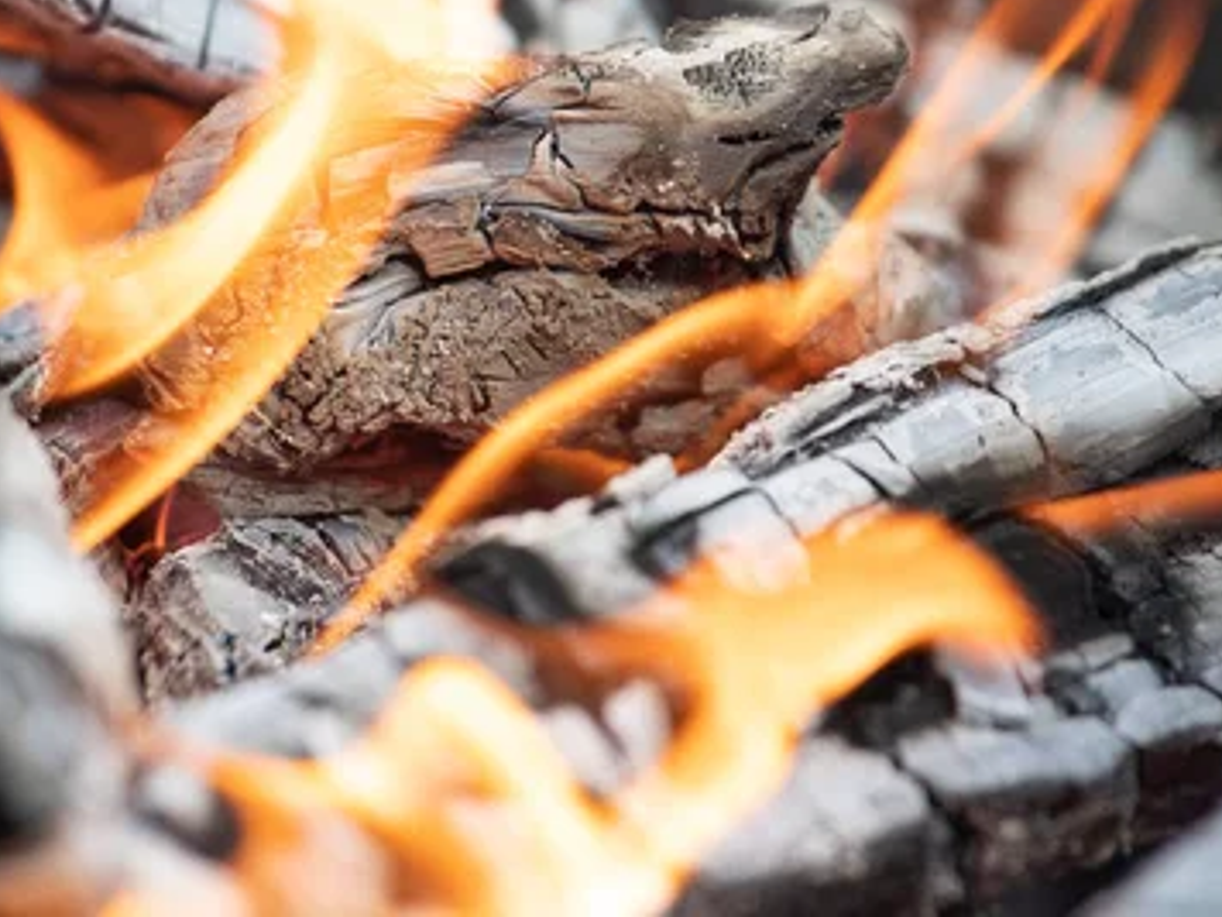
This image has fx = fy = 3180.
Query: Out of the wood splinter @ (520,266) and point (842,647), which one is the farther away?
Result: The wood splinter @ (520,266)
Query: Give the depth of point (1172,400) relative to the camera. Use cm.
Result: Roughly 48.3cm
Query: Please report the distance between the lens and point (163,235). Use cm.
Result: Roughly 52.5cm
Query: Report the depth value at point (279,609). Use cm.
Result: Roughly 49.4cm
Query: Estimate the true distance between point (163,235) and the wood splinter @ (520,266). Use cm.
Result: Roughly 6.0cm
